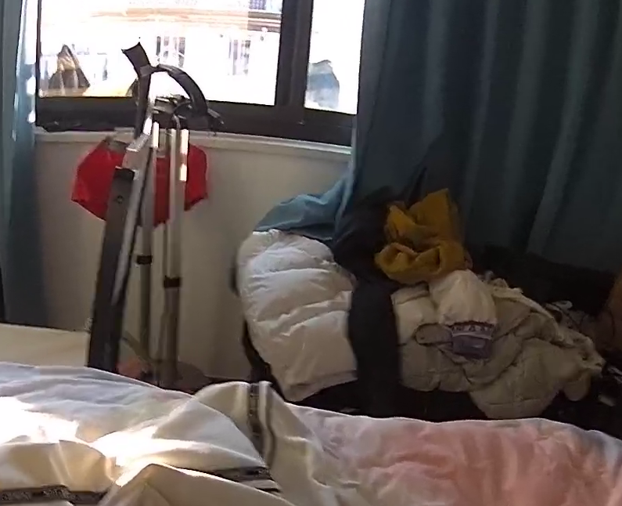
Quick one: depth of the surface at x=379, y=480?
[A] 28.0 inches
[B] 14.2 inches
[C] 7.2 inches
A

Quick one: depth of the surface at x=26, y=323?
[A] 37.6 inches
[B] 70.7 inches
B

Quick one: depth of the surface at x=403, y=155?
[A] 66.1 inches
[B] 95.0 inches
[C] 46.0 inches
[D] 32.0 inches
A

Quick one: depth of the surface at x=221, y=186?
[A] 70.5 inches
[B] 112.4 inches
A

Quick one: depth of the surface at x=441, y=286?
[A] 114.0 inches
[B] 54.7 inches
B

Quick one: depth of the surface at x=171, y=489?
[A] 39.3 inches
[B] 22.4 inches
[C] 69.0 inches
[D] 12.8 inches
B

